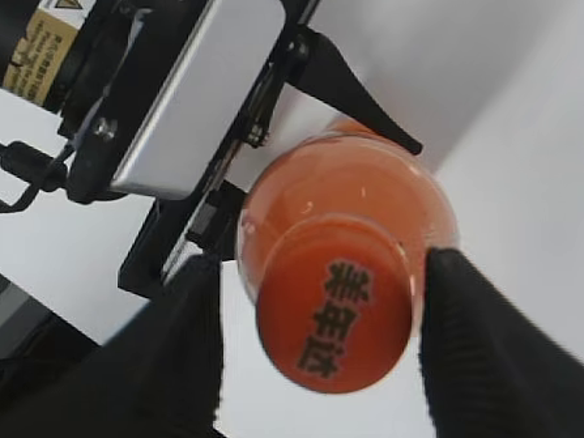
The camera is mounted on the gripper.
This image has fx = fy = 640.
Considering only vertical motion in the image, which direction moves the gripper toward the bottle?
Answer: up
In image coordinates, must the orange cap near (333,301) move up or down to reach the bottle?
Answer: up
